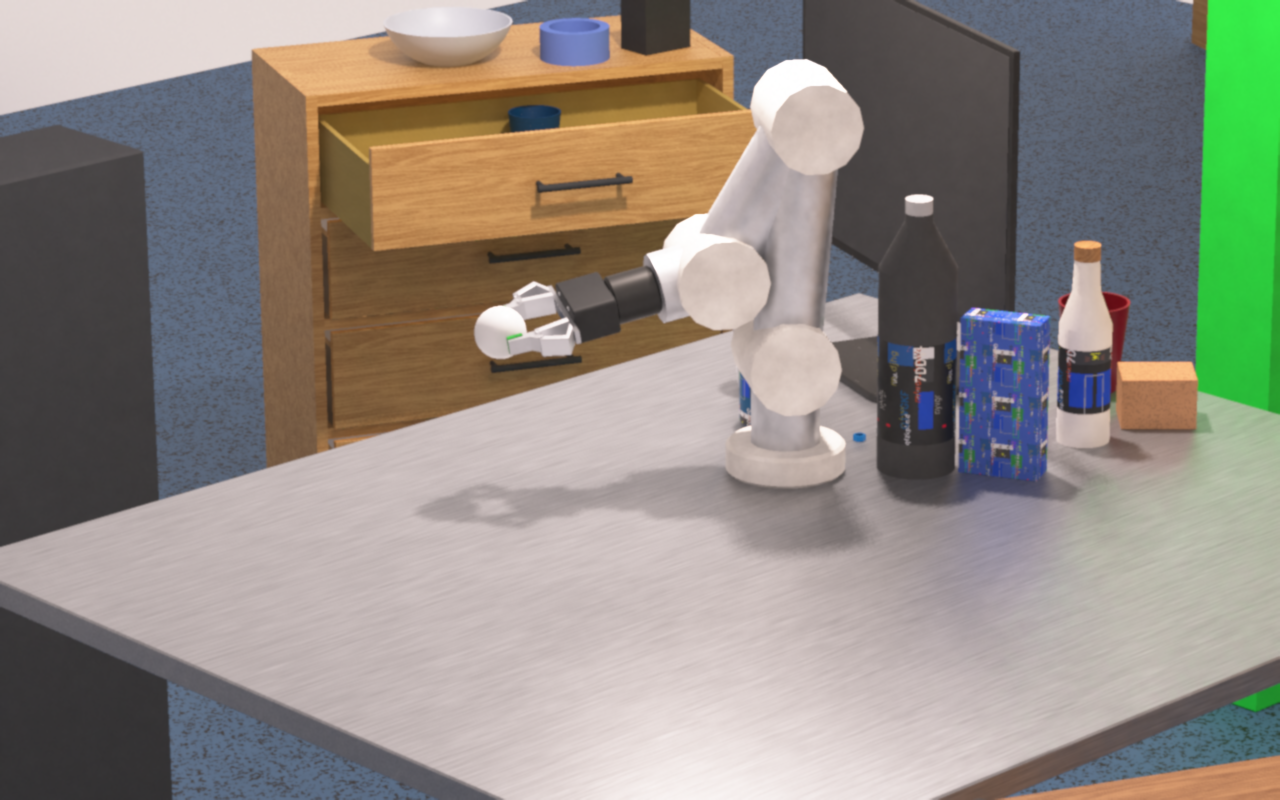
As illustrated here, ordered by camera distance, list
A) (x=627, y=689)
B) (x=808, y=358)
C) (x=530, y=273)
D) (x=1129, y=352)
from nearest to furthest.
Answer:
(x=627, y=689)
(x=808, y=358)
(x=530, y=273)
(x=1129, y=352)

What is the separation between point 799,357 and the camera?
4778mm

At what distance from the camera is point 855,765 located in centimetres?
408.2

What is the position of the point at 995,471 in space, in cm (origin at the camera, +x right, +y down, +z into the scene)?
(39.5, 7.9, 484.6)

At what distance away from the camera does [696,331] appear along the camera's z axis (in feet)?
21.654

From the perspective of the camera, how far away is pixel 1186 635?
14.402 feet

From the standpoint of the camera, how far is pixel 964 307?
5.018 meters

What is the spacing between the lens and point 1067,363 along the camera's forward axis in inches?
193.56

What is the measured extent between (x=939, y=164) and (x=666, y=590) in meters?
0.763

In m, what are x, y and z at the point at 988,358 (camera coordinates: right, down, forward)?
(0.384, -0.046, 4.809)

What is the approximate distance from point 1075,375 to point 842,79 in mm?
551

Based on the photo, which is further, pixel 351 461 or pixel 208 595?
pixel 351 461

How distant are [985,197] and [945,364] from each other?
0.231 meters

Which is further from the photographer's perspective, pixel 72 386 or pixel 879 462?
pixel 72 386

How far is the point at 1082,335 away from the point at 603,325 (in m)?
0.554

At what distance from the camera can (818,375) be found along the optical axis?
4789mm

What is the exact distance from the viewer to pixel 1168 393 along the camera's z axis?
4.984m
